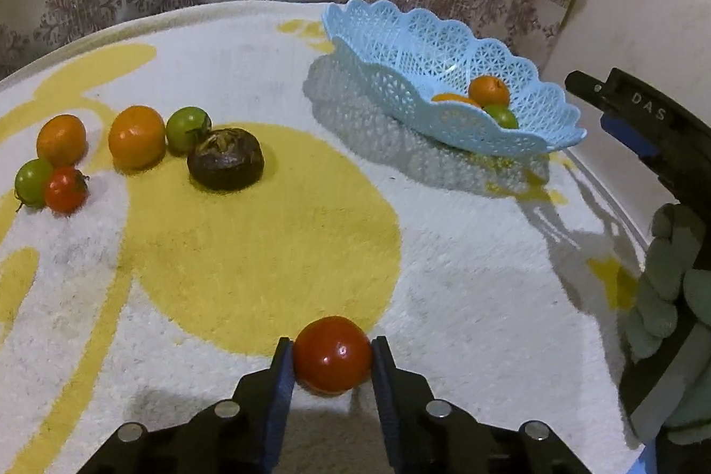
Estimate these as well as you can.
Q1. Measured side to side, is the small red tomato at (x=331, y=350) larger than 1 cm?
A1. yes

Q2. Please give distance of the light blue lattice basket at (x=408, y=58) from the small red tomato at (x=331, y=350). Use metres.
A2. 0.280 m

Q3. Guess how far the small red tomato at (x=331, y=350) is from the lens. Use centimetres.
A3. 11.0 cm

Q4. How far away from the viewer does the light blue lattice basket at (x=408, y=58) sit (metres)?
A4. 0.262 m

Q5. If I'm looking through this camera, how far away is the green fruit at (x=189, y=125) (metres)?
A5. 0.163 m

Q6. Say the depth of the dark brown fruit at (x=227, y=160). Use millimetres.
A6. 155 mm

